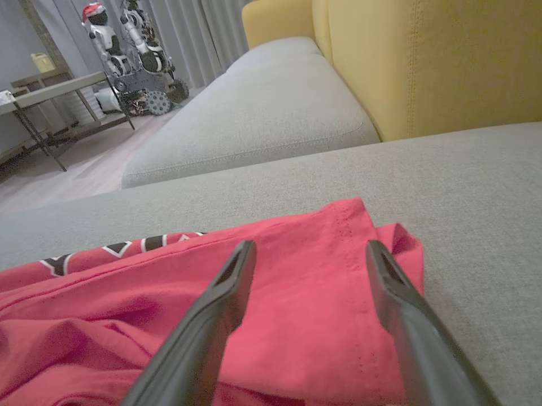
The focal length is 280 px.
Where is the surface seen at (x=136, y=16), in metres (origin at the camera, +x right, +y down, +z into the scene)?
(-1.109, -1.559, 2.556)

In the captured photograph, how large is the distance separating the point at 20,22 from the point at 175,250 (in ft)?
12.792

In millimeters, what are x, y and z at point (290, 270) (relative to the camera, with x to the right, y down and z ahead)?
(10, 36, 147)

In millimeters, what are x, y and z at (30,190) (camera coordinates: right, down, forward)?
(-1433, -68, 1822)

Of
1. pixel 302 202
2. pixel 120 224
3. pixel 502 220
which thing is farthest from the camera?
pixel 120 224

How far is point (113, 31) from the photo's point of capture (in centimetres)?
324.9

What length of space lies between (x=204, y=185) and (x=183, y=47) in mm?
3638

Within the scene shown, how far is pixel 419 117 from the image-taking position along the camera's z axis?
460mm

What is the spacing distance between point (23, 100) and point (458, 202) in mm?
2282

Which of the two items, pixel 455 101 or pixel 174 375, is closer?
pixel 174 375

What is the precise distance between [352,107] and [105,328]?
619mm

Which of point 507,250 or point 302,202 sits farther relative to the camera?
point 302,202

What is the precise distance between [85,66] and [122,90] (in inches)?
44.12

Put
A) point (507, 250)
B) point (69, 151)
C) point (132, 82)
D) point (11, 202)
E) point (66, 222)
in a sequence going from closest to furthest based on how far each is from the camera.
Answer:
1. point (507, 250)
2. point (66, 222)
3. point (11, 202)
4. point (69, 151)
5. point (132, 82)

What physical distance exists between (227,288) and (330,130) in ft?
1.694

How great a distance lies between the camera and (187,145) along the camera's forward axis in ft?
2.047

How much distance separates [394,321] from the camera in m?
0.074

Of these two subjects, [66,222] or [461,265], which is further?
[66,222]

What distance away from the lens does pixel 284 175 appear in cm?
33.7

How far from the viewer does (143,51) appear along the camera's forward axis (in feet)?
8.696

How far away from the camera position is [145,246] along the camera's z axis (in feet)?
0.715

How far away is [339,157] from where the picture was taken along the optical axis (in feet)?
1.156

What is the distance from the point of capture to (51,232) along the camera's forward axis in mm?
363
